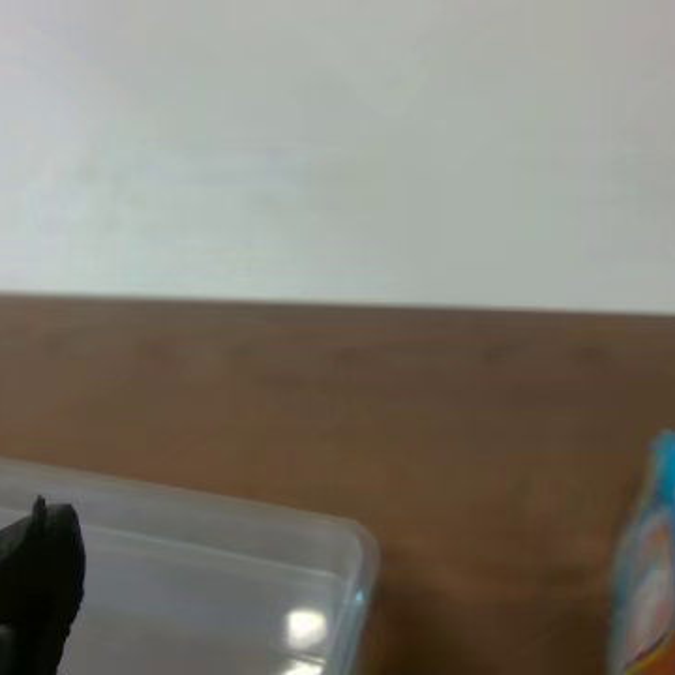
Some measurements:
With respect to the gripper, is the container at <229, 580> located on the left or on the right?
left

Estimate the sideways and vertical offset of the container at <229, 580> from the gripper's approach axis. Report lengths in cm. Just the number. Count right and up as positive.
[-7.5, -16.1]

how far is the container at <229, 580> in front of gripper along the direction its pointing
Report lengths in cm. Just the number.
14.7

